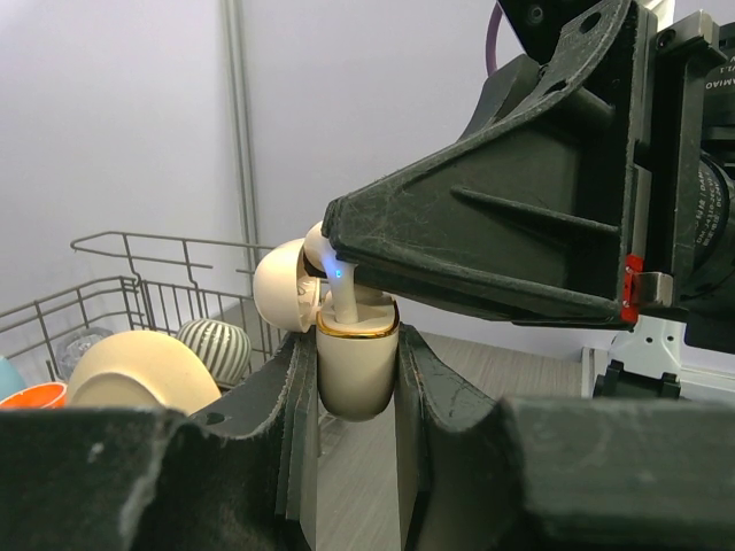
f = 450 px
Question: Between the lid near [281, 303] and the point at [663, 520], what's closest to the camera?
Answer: The point at [663, 520], I think.

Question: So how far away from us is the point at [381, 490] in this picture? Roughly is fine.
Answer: About 51 centimetres from the camera.

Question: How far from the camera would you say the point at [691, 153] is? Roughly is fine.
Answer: Depth: 13 centimetres.

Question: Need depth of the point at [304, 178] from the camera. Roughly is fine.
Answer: Estimated at 94 centimetres.

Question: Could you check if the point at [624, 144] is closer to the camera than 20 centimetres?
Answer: Yes

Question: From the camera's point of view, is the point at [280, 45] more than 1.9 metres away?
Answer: No

